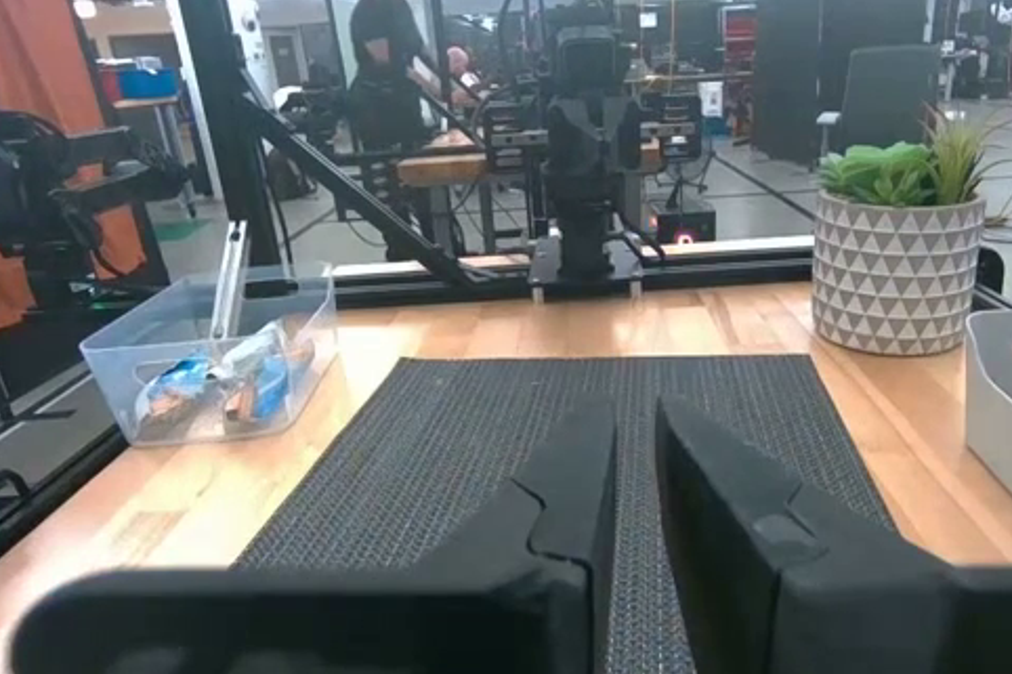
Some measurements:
**To centre the potted plant in the photo, should the camera be panned left or right?**
Right

**After the wrist spins the camera 360 degrees about its viewing axis, where does the potted plant appear, left or right?**
Right

**Suppose the white patterned pot at 897,255 and a cup placed at the exact middle of the image trade positions. Which way does the cup travel, left or right?**
Right

